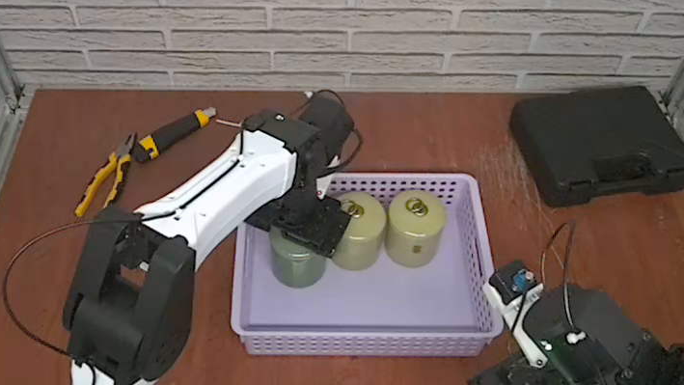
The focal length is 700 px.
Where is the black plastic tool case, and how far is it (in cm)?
(605, 142), 108.8 cm
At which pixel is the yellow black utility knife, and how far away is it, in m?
(149, 147), 1.129 m
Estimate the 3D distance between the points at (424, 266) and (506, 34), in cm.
43.7
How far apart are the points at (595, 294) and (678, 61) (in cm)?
84.7
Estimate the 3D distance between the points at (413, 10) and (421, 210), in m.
0.364
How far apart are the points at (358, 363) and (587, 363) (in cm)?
43.0
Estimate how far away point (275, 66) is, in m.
1.228
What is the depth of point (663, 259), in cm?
103.1
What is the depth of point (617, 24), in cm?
115.7
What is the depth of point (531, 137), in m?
1.113
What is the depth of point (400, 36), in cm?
118.0
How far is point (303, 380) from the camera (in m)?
0.908
